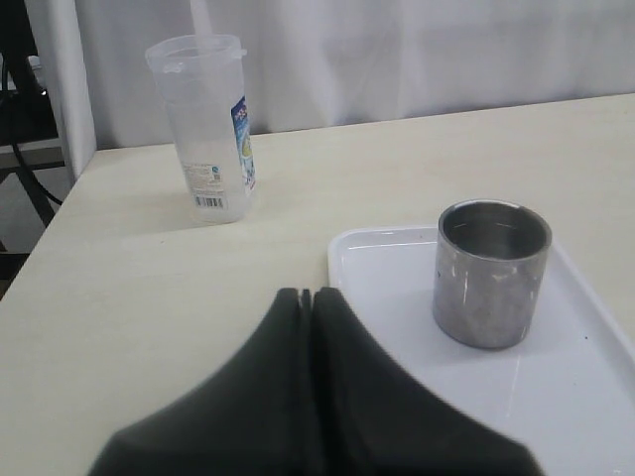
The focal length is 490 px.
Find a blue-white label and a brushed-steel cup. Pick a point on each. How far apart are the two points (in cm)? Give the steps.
Blue-white label: pixel (242, 138), depth ≈ 46.5 cm
Brushed-steel cup: pixel (491, 273), depth ≈ 30.4 cm
Difference in the image plane ≈ 21.0 cm
Depth difference = 46.5 - 30.4 = 16.1 cm
Straight-line distance = √(difference in the image plane² + depth difference²) = √(21.0² + 16.1²) = 26.5 cm
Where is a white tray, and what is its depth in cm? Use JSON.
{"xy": [556, 398], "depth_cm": 30.5}
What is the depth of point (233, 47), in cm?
43.0
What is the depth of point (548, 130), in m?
0.624
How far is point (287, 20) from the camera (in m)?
0.600
